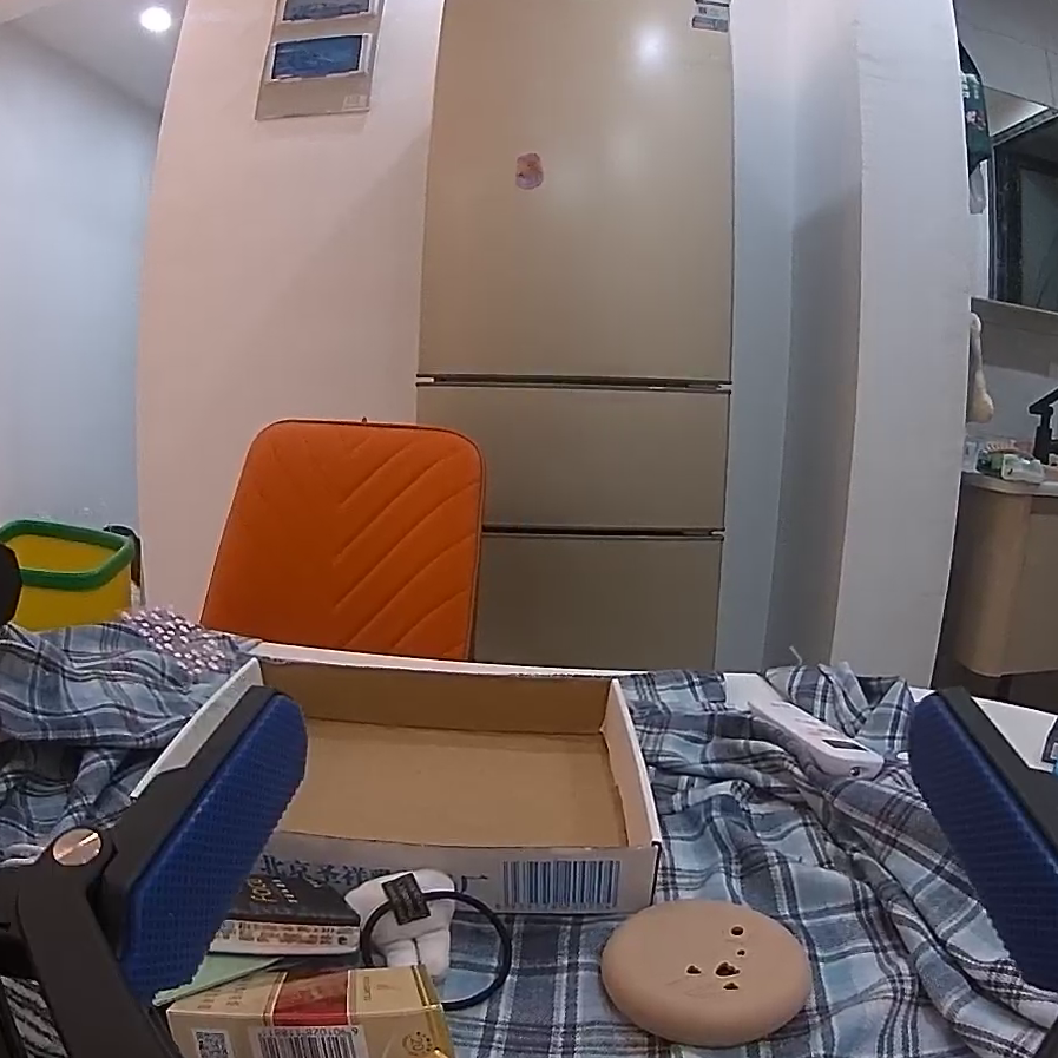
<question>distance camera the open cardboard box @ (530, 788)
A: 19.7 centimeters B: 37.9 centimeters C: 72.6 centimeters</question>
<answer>B</answer>
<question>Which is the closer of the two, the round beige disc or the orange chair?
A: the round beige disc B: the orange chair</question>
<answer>A</answer>
